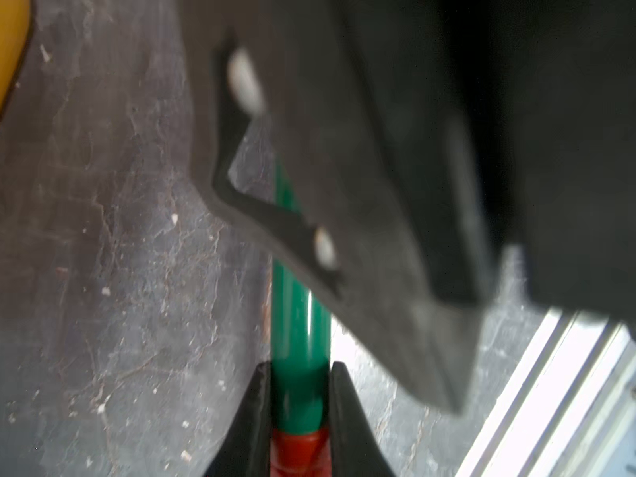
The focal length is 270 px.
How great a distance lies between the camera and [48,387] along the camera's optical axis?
139 mm

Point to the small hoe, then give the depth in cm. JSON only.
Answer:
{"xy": [297, 321], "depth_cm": 8.3}

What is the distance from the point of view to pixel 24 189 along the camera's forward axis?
124 mm

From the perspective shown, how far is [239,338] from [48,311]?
0.338 feet

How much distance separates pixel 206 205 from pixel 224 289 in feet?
0.145

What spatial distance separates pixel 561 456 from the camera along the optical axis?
188 mm

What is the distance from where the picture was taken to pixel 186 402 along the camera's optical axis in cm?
15.0

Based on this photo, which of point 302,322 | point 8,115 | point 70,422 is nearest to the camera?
point 302,322

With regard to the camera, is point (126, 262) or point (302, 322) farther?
point (126, 262)

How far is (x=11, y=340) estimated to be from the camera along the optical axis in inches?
5.24

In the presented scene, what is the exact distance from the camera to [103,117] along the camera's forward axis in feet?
0.410

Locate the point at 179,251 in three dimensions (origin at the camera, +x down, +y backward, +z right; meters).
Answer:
(0.006, -0.139, -0.075)

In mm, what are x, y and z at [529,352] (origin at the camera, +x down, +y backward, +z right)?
(66, -176, 130)

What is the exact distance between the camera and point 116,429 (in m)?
0.147

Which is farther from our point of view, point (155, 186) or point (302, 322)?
point (155, 186)

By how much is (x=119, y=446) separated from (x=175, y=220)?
0.129 m

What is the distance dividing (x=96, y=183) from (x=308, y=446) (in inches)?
5.81

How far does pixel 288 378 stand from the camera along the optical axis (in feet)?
0.274
